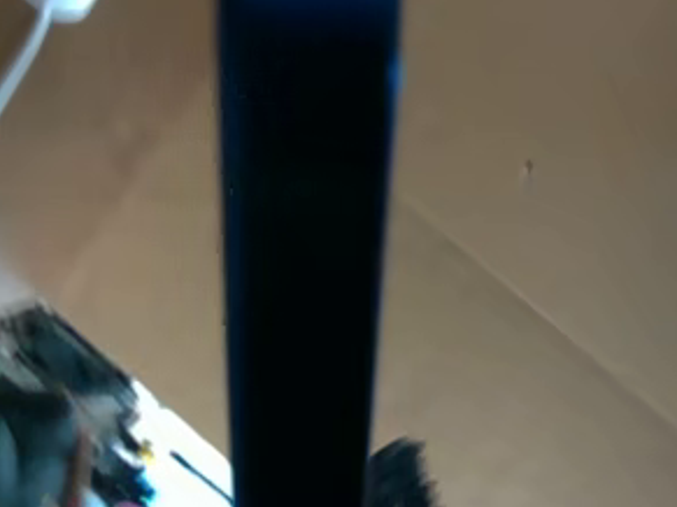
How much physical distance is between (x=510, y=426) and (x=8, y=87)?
66.4cm

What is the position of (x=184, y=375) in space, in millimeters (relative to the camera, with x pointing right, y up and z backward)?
(-208, -166, -1004)

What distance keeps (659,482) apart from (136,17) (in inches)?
29.80

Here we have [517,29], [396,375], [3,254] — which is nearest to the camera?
[3,254]

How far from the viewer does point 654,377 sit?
2.851ft

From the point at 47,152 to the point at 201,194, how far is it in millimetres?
290

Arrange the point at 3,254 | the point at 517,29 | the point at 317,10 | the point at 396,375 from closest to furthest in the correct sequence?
1. the point at 317,10
2. the point at 3,254
3. the point at 517,29
4. the point at 396,375

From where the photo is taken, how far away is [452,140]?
890mm

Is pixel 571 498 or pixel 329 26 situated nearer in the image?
pixel 329 26

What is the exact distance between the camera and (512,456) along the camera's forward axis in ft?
2.989

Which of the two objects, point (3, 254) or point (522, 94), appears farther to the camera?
point (522, 94)

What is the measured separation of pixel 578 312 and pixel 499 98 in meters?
0.260

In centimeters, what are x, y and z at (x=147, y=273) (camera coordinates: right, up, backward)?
(-25.4, -2.7, -99.8)

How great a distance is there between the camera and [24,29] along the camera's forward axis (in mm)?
532

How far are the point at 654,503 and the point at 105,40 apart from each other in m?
0.778

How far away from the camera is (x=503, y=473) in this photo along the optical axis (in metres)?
0.915

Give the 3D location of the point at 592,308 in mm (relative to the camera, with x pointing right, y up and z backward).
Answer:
(289, -64, -876)

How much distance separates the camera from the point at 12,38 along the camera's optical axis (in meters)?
0.527

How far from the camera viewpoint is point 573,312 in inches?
34.67

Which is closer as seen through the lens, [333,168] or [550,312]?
[333,168]

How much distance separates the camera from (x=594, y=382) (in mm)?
883

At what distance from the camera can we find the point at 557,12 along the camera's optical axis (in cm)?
85.4

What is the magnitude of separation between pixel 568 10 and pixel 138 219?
57.2 centimetres
